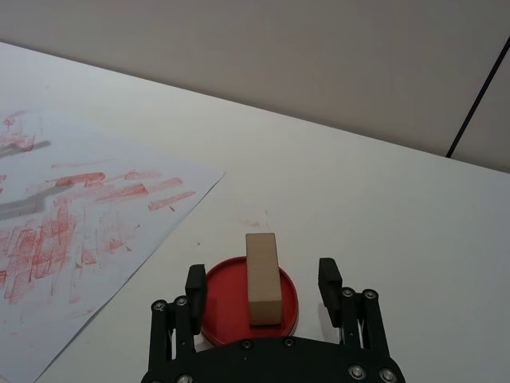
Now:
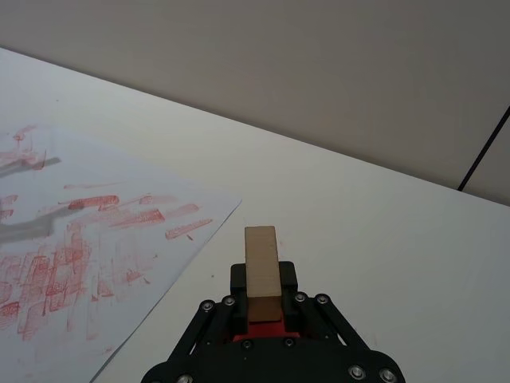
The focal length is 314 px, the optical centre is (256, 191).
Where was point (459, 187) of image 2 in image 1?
[447, 154]
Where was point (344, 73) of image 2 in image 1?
[327, 43]
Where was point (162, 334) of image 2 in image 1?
[142, 297]
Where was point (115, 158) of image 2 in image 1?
[102, 138]
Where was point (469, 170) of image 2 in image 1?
[457, 137]
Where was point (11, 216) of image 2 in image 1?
[0, 194]
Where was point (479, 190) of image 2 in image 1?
[466, 155]
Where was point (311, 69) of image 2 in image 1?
[294, 41]
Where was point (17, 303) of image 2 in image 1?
[5, 272]
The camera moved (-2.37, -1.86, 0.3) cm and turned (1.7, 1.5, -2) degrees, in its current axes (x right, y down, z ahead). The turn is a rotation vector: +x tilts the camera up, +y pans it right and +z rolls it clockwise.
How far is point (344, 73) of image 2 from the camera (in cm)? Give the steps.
In image 1: (327, 43)
Lens distortion: small
Without the rotation = (327, 43) rotated by (-1.7, -1.5, 2) degrees = (322, 57)
Shift in x = 322 - 344 = -22 px
Pixels from centre = 322 - 256 = 66 px
Depth = (focal length * move right - pixels from centre * move ahead) / shift = (314 * (-2.37) - 66 * 0.3) / (-22) = (-744.18 - 19.8) / (-22) = -763.98 / (-22) = 34.7 cm
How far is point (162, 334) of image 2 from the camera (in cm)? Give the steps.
In image 1: (142, 297)
Lens distortion: small
Without the rotation = (142, 297) rotated by (-1.7, -1.5, 2) degrees = (127, 304)
Shift in x = 127 - 162 = -35 px
Pixels from centre = 127 - 256 = -129 px
Depth = (focal length * move right - pixels from centre * move ahead) / shift = (314 * (-2.37) - (-129) * 0.3) / (-35) = (-744.18 - (-38.7)) / (-35) = -705.48 / (-35) = 20.2 cm
